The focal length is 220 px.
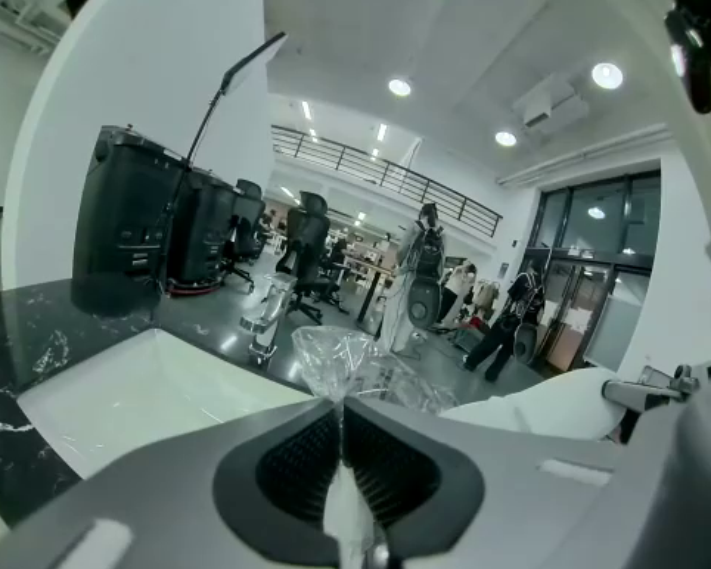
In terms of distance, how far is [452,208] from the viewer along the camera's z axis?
595.6 cm

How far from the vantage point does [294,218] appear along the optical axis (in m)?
1.785

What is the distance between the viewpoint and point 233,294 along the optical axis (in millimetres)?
2007

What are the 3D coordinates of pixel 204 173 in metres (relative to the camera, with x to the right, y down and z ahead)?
(-1.128, -0.858, 1.368)

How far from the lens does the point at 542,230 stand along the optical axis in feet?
15.502

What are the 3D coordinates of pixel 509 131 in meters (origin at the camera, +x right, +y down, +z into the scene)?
(3.832, -3.728, 4.305)

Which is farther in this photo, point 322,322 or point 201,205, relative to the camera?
point 322,322

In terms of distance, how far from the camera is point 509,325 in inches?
91.13

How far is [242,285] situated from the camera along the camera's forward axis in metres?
2.326

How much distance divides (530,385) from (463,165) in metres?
5.915

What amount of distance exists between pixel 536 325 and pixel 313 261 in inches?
102.84

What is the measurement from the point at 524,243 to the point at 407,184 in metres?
3.467

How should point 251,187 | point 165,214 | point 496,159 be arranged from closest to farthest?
point 165,214
point 251,187
point 496,159

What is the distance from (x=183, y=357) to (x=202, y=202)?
5.241ft

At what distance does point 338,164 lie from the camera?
18.350 feet

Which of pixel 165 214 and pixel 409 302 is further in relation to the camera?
pixel 409 302

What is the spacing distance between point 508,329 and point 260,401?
9.233 ft

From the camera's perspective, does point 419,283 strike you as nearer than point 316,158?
Yes

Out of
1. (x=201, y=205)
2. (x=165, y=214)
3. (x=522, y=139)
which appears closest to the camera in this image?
(x=165, y=214)

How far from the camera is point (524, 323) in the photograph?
86.67 inches

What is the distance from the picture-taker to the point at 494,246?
5860 mm

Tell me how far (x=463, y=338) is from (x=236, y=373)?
11.850 feet

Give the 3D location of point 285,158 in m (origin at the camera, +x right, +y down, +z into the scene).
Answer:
(-1.858, -3.461, 5.416)
